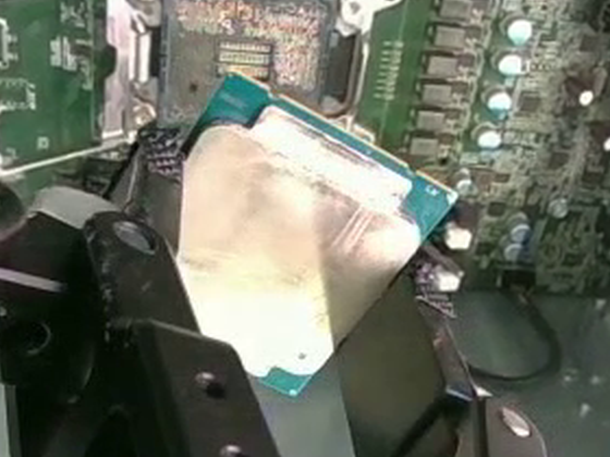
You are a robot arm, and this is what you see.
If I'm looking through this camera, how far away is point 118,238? 0.114 metres
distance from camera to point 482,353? 0.336 metres
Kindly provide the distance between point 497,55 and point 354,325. 0.185 metres
